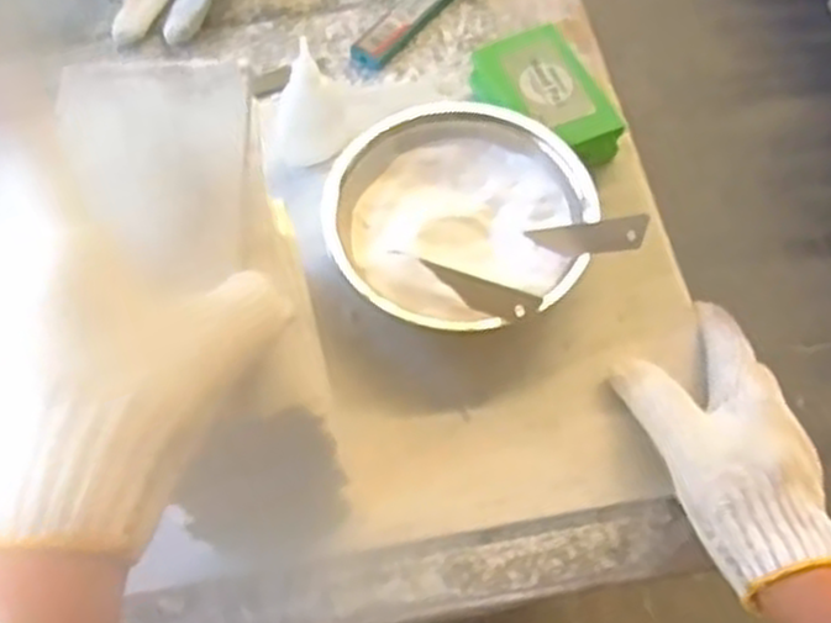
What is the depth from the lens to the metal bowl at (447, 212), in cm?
55.8
